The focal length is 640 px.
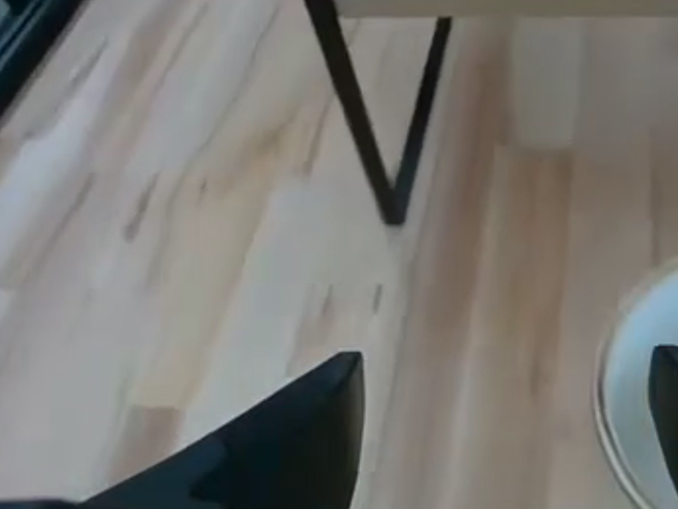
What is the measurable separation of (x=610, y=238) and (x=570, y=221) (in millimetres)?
23

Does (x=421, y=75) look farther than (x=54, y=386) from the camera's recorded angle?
Yes

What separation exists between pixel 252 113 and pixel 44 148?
0.146 m

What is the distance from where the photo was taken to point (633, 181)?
0.331 m

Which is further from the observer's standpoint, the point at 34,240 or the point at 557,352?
the point at 34,240

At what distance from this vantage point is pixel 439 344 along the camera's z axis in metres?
0.308

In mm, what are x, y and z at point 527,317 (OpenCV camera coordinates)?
(93, 31, 303)

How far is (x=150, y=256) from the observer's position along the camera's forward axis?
0.389 meters

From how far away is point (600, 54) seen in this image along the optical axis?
1.284ft

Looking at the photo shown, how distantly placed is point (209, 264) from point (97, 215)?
91 millimetres

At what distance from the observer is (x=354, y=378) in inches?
3.86

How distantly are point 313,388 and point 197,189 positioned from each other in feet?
1.097

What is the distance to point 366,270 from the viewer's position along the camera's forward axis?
34.4cm

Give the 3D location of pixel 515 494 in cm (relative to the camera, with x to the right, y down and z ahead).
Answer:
(7.5, 10.2, 26.0)

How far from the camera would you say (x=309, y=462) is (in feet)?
0.258

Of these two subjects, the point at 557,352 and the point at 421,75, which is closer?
the point at 557,352

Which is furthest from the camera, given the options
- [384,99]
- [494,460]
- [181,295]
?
[384,99]

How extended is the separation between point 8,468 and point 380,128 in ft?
0.880

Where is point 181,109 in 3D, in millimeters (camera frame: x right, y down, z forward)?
(-104, -99, 458)

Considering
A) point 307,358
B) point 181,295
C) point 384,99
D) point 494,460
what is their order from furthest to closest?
point 384,99 → point 181,295 → point 307,358 → point 494,460

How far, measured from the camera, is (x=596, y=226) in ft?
1.054

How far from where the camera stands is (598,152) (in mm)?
348

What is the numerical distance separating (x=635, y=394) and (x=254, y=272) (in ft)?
0.779
